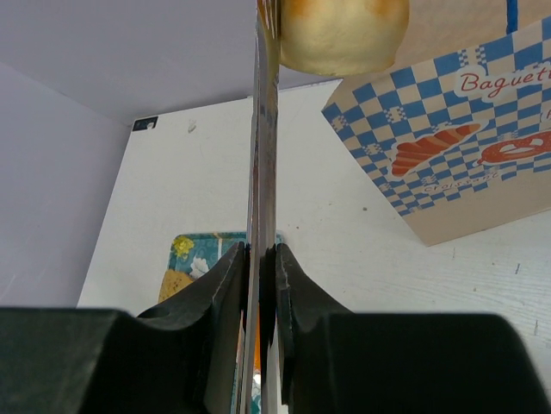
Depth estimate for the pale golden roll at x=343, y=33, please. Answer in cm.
It's 14.7 cm away.
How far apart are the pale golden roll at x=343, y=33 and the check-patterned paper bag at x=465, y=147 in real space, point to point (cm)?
14.6 cm
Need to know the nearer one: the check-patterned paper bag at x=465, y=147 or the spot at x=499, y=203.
The check-patterned paper bag at x=465, y=147, I think.
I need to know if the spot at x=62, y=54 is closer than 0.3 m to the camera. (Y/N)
N
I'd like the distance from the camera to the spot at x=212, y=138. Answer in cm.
Roughly 72.1 cm.
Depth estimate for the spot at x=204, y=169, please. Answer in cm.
70.7 cm.
